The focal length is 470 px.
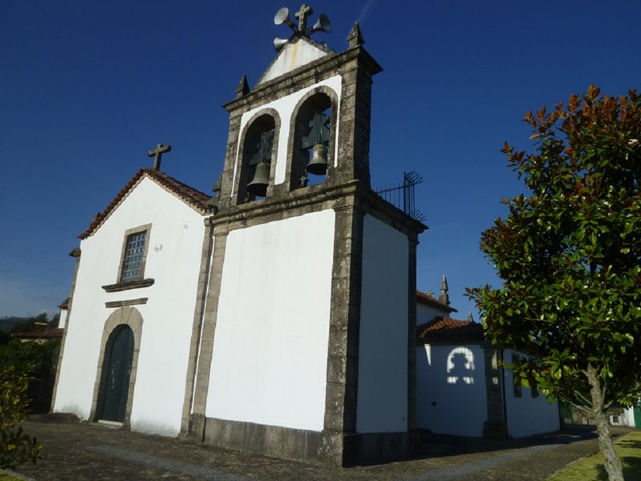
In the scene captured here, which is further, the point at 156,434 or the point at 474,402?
the point at 474,402

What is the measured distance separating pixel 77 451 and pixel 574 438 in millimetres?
16112

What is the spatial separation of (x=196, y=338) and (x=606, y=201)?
9.18 m

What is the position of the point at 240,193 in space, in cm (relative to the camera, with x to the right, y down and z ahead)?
(-204, -121, 1204)

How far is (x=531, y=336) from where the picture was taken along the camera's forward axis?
5.32 metres

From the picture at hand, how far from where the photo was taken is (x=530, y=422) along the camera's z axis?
677 inches

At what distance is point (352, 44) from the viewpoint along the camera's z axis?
10.6 metres

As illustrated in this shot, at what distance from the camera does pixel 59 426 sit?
1247 centimetres

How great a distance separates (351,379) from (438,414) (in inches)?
346

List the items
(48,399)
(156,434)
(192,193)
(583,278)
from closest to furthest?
(583,278)
(156,434)
(192,193)
(48,399)

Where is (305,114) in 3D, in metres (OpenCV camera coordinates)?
(-0.36, -3.06, 11.41)

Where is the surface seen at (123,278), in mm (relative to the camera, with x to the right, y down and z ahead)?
(-6000, 1149, 14320)

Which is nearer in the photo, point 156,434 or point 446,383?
point 156,434

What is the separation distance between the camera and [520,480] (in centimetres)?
756

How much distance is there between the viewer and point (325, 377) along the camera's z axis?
872cm

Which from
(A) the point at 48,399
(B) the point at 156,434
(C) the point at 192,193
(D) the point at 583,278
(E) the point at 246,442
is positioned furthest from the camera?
(A) the point at 48,399

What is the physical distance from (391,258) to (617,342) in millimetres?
6423

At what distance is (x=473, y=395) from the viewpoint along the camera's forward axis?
15414mm

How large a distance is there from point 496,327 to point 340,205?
479 cm

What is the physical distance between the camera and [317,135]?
1105 cm

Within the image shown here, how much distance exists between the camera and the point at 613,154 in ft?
16.6

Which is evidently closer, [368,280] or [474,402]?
[368,280]

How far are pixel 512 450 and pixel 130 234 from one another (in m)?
12.3
